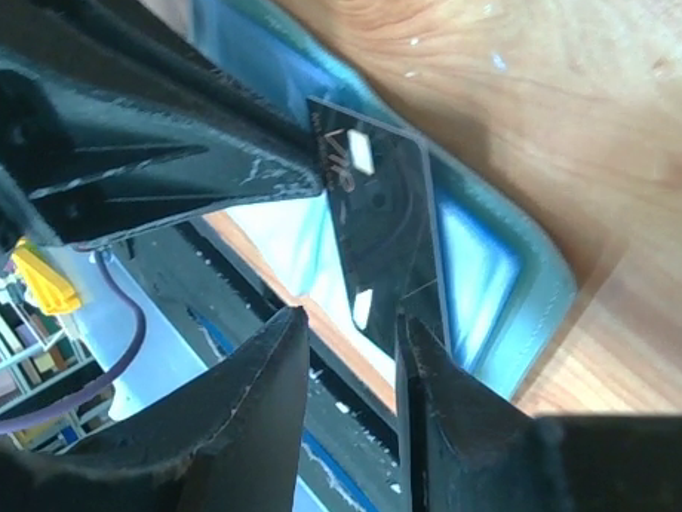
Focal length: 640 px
(1) Estimate the distance between the camera and the spot at pixel 343,431. (in centimeters) Round it.
Solution: The spot at pixel 343,431 sits about 31 cm away.
(2) So how far away from us is the spot at pixel 51,350 in this picture? (in centimeters) Round it.
Solution: The spot at pixel 51,350 sits about 440 cm away.
(3) Checking: how far is the spot at pixel 54,39 from my camera right now? (in centimeters) Round it.
Solution: It's roughly 15 cm from the lens.
(4) Camera-to-spot at pixel 200,312 range? (in centimeters) Round it.
Solution: Around 40 cm.
(5) In terms of distance from the camera, does the spot at pixel 283,178 exceed the spot at pixel 485,296? True or false?
Solution: True
